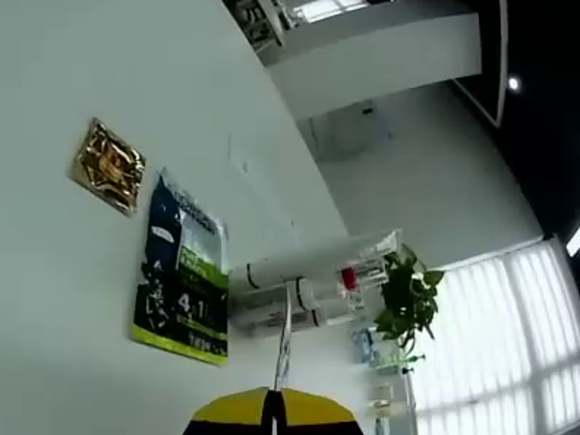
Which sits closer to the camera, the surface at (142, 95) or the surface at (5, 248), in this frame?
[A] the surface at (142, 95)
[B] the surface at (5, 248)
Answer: [B]
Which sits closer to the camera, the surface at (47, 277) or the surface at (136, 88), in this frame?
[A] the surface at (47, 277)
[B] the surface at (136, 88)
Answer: [A]
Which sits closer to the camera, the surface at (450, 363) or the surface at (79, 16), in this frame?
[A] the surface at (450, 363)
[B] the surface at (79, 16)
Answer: [B]
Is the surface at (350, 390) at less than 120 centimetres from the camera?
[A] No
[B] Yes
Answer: [B]
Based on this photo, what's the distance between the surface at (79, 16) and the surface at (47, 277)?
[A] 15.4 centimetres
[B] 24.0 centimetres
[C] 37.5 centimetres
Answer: [B]
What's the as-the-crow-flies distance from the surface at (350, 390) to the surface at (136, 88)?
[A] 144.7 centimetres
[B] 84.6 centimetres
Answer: [B]
